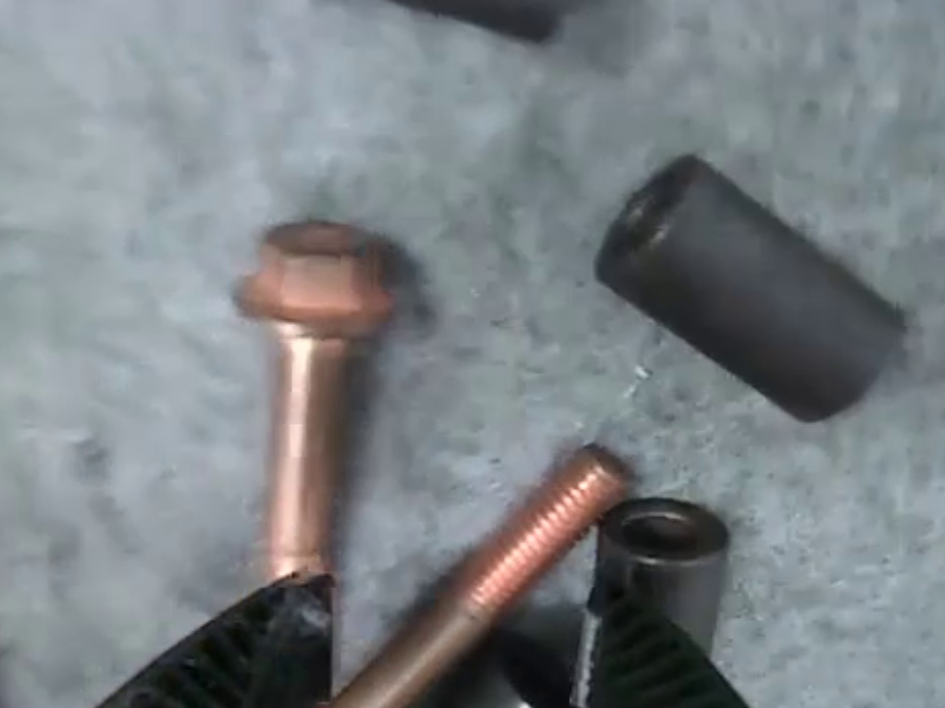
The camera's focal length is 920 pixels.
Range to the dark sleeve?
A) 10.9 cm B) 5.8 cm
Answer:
A
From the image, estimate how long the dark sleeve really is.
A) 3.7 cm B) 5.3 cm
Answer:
A
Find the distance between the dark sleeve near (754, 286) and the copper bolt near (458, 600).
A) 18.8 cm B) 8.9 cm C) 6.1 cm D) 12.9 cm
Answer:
C
